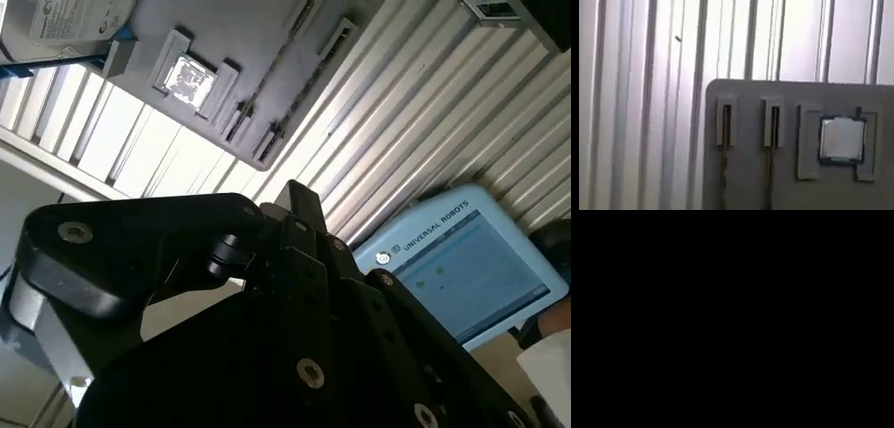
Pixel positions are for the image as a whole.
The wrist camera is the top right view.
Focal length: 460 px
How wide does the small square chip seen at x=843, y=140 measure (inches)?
about 1.4 in
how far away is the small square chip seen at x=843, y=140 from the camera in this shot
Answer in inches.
about 13.9 in
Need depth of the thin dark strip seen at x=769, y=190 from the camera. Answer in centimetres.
about 36.1 cm
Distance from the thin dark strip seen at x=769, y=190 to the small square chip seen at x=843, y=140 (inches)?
about 2.7 in
